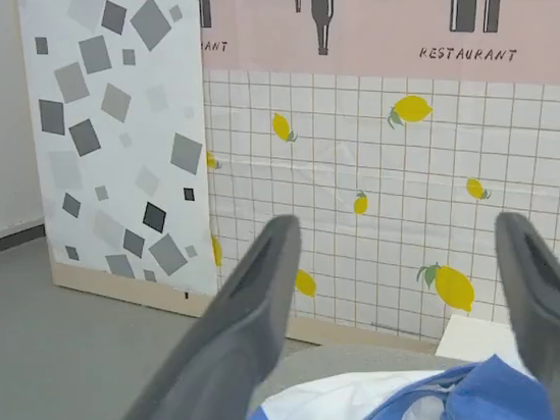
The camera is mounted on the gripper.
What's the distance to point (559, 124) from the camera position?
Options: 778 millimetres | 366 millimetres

778 millimetres

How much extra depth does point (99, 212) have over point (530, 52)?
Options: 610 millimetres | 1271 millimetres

610 millimetres

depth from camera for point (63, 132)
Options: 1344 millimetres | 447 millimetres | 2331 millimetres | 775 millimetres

1344 millimetres

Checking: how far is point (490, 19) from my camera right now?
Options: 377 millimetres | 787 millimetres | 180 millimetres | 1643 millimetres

787 millimetres

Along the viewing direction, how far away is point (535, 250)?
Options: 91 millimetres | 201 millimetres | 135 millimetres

91 millimetres

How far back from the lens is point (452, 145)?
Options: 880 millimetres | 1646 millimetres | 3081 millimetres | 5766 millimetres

880 millimetres

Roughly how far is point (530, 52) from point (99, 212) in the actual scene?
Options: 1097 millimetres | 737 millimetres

1097 millimetres

